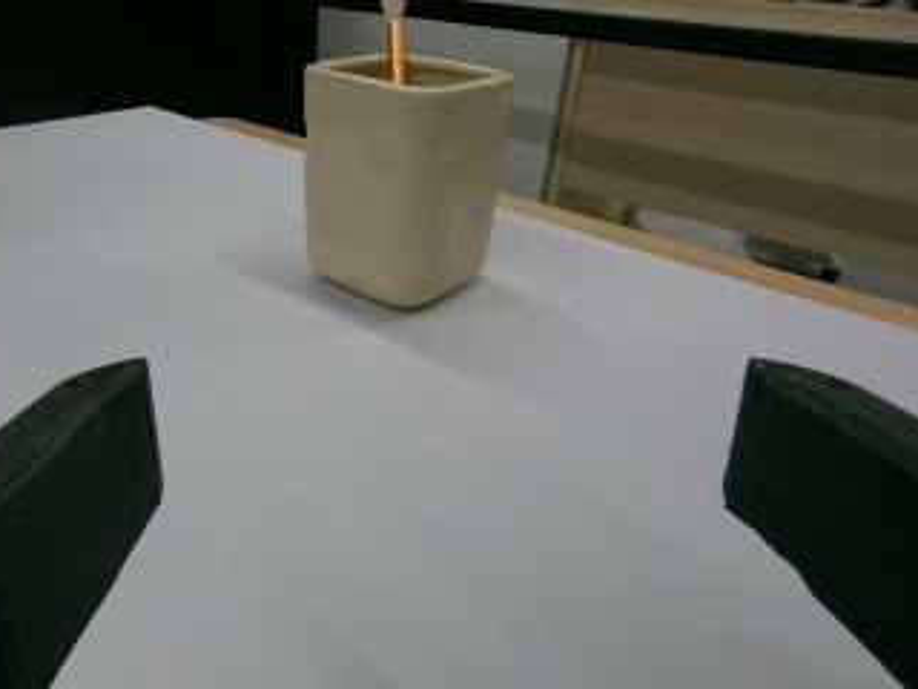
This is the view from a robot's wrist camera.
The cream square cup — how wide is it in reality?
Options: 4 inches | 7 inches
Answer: 4 inches
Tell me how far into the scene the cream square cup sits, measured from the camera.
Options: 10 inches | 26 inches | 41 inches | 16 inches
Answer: 10 inches
